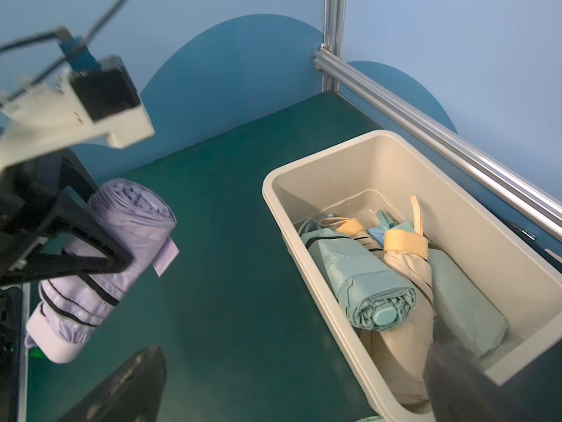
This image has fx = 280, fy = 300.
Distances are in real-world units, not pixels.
* **spatial distance the point at (x=87, y=326) to the point at (x=240, y=410):** 205 millimeters
* **camera depth of the point at (x=482, y=139):** 462 millimeters
* **the point at (x=370, y=198) vs the point at (x=314, y=177) nearer:** The point at (x=314, y=177)
* **far object the point at (x=326, y=182) vs the point at (x=87, y=326):** The point at (x=326, y=182)
* **the point at (x=314, y=177) to the point at (x=482, y=139) dist:** 305 millimeters
